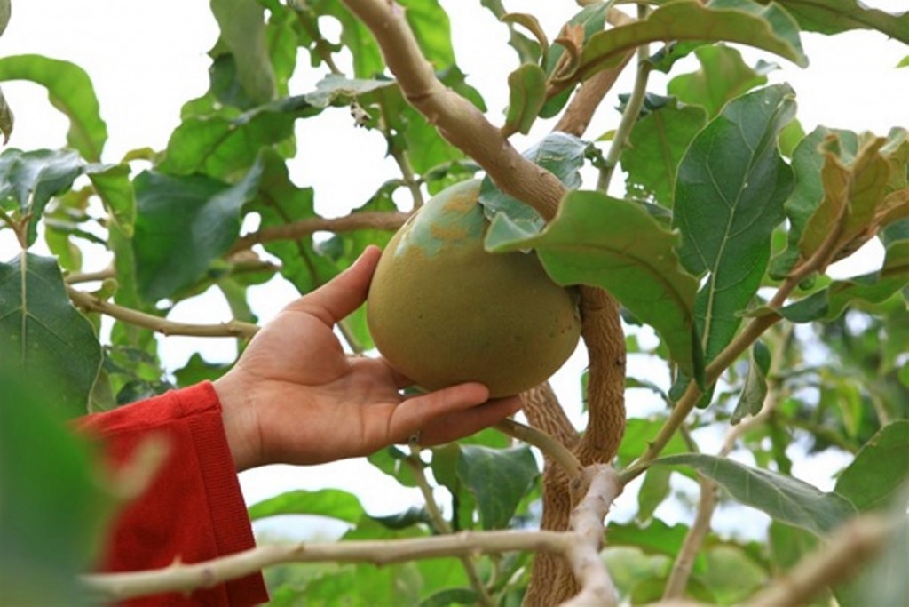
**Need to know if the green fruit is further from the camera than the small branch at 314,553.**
Yes.

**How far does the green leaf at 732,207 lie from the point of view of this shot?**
Roughly 129 centimeters.

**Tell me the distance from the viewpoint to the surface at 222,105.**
Somewhere near 184 centimeters.

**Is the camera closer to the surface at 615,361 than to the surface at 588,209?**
No.

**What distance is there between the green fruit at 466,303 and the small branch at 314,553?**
Best guess: 34 centimeters.

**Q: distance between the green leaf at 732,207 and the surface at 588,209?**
About 19 centimeters apart.

